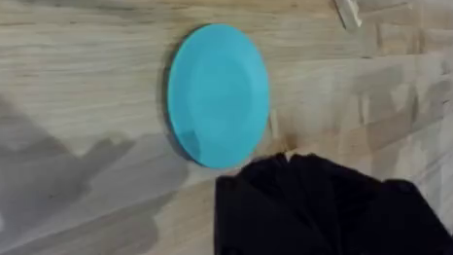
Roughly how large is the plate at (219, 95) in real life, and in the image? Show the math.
Physical span: about 11.5 cm
Opposite edges: (216, 23), (216, 168)
Span in pixels = 168 - 23 = 145 px
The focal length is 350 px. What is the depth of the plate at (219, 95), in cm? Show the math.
Distance from the camera = focal length * physical span / span in pixels = 350 * 11.5 / 145 = 27.8 cm
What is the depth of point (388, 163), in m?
0.56
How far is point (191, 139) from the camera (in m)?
0.27
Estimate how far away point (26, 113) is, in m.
0.19
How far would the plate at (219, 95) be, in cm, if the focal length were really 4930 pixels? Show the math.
Distance from the camera = focal length * physical span / span in pixels = 4930 * 11.5 / 145 = 391.0 cm
